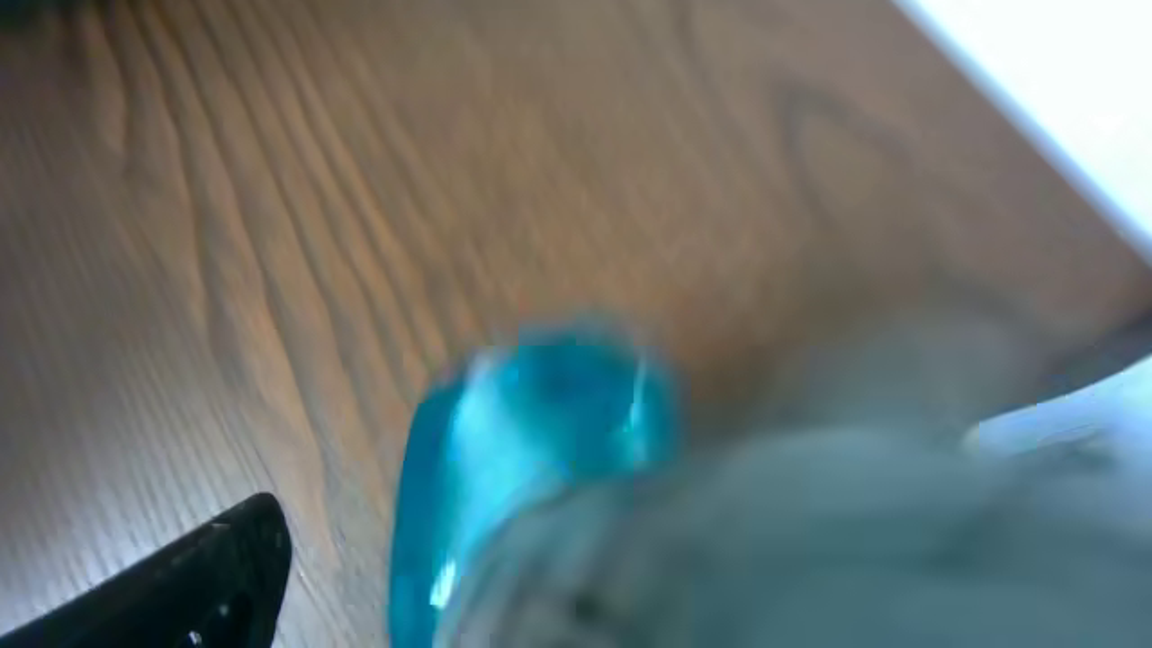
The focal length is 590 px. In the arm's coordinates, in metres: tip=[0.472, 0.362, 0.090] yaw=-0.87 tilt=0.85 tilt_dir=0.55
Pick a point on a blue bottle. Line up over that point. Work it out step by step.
Blue bottle: at (549, 420)
Spot straight below the gripper: (524, 552)
Offset right in the picture: about 0.007 m
Offset up in the picture: about 0.039 m
Picture right, in the arm's axes = (cos(yaw), sin(yaw)) = (cos(-0.87), sin(-0.87)) = (0.645, -0.764)
Picture up, in the arm's axes = (-sin(yaw), cos(yaw)) = (0.764, 0.645)
Move = offset right * picture right + offset up * picture up = 0.007 * (0.645, -0.764) + 0.039 * (0.764, 0.645) = (0.034, 0.020) m
Target = tip + move = (0.472, 0.362) + (0.034, 0.020) = (0.506, 0.382) m
Length of the move = sqrt(0.034^2 + 0.020^2) = 0.039 m
Lined up to begin with (within 0.02 m)? 0.039 >= 0.02, so no
